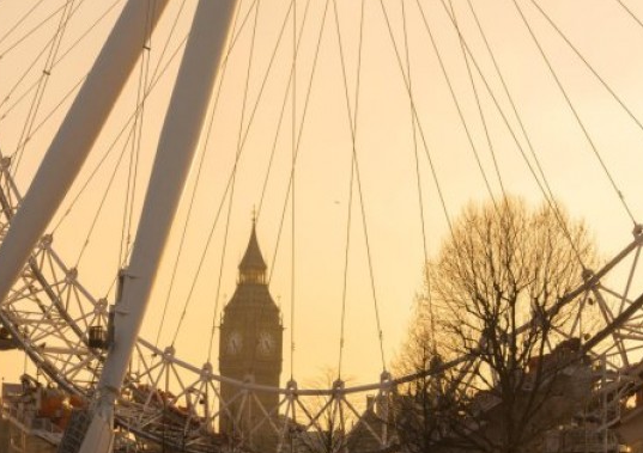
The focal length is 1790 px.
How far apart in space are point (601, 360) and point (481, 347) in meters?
8.94

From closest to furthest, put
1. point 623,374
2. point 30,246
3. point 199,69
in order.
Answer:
point 199,69 < point 30,246 < point 623,374

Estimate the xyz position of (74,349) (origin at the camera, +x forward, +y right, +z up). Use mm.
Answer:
(77340, -10674, -5340)

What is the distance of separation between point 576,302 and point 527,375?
3.52 m

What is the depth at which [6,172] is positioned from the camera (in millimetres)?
74169

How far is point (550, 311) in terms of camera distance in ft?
205

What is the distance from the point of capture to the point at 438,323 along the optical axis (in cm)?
6678

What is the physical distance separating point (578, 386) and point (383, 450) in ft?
33.5

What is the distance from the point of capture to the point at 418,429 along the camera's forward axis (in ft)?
226

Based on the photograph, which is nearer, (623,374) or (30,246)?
(30,246)

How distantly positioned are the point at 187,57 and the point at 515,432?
18.7 meters

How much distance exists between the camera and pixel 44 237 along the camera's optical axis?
76679mm

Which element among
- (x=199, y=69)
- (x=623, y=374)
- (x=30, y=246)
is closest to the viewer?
(x=199, y=69)

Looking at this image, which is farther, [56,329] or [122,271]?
[56,329]

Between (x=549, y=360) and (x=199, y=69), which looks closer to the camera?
(x=199, y=69)

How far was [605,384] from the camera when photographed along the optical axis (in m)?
70.6

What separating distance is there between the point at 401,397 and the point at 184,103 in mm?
27854

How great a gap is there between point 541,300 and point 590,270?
232cm

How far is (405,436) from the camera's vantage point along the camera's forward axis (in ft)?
223

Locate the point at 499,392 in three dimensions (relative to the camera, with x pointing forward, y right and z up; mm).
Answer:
(62863, 6224, -5809)

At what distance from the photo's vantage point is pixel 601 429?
73.1m

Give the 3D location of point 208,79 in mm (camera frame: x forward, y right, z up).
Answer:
(50441, -3174, 4155)

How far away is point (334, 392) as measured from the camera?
3097 inches
